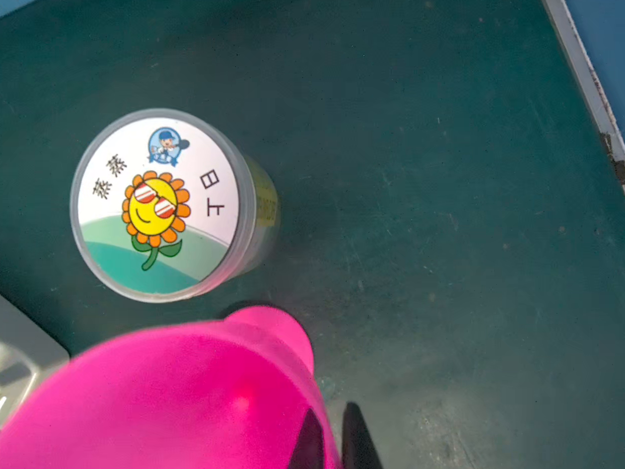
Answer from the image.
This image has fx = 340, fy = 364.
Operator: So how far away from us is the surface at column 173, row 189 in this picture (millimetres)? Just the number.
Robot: 151
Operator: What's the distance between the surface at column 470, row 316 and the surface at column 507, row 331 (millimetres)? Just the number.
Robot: 27
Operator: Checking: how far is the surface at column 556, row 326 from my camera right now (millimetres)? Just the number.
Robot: 223
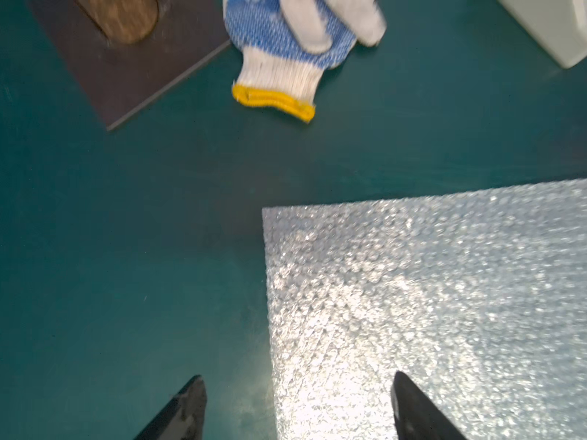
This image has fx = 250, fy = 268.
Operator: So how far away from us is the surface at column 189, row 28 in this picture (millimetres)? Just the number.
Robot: 236
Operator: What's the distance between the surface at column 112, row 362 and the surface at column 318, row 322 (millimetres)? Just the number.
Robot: 186
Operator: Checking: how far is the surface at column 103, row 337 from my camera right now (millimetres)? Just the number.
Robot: 220
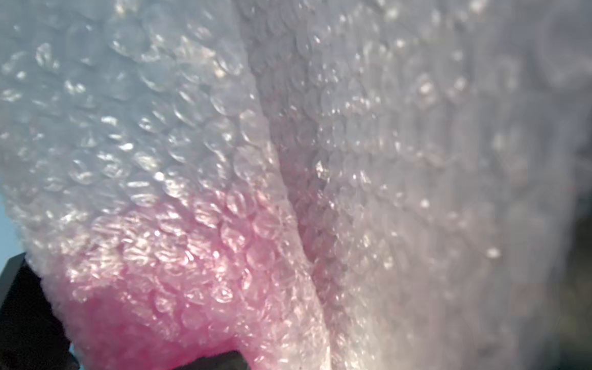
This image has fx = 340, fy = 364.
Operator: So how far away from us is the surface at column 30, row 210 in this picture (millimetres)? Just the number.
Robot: 125
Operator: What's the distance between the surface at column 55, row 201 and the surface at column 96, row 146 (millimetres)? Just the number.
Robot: 25
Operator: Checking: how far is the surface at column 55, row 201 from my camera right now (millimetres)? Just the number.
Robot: 123
